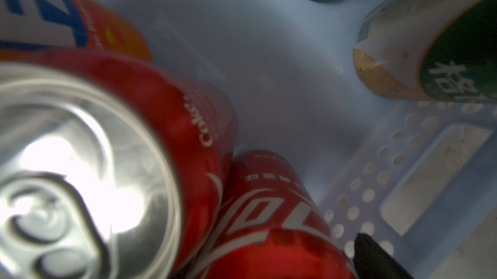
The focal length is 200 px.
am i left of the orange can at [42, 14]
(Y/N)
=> N.
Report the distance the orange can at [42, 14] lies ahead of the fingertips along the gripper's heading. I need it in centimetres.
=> 0.6 centimetres.
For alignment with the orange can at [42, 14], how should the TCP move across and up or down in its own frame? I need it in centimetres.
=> Left 7.0 centimetres, up 8.9 centimetres.
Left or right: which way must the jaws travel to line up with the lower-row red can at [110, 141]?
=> Left.
